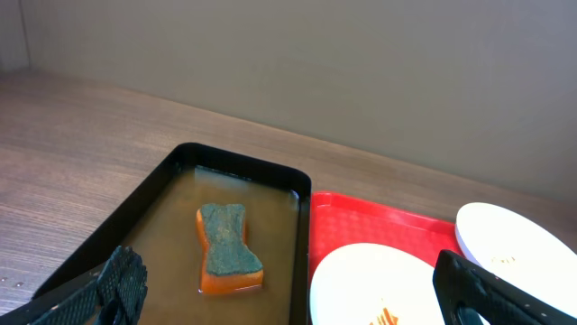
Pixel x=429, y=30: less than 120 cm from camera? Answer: yep
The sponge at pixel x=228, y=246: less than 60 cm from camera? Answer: yep
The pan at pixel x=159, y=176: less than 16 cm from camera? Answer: nope
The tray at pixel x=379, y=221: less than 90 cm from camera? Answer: yep
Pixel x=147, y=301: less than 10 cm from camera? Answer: nope
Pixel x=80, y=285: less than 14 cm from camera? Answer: yep
